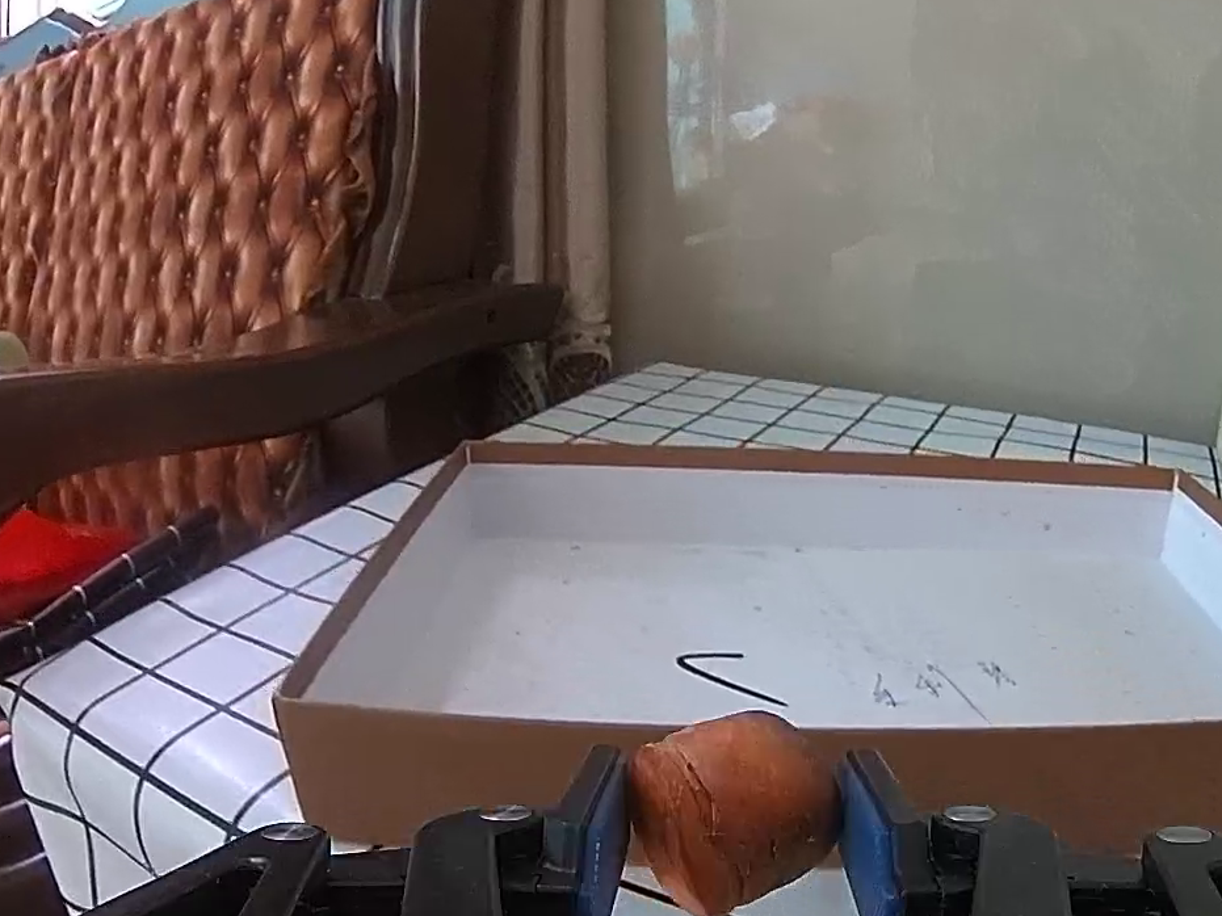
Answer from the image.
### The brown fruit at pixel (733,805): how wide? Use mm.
About 31 millimetres across.

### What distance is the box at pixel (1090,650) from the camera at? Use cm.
36.0 centimetres.

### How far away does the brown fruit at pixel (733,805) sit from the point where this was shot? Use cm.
Around 13.4 centimetres.

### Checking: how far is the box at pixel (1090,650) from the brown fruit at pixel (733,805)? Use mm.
approx 264 millimetres

